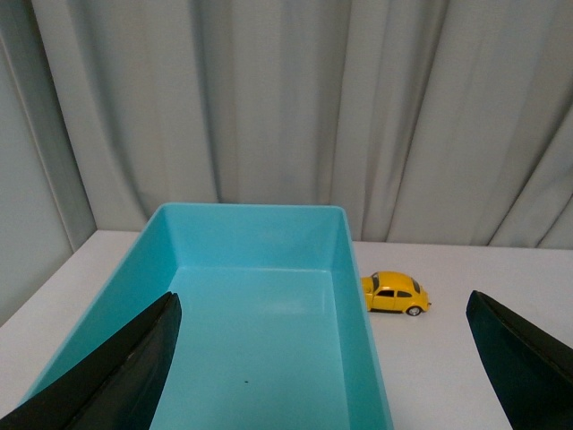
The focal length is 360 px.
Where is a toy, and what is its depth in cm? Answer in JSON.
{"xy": [392, 291], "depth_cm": 43.2}
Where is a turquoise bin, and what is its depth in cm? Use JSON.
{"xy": [275, 351], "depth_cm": 39.0}
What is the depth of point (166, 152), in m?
0.505
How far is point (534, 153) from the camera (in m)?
0.496
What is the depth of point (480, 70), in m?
0.419
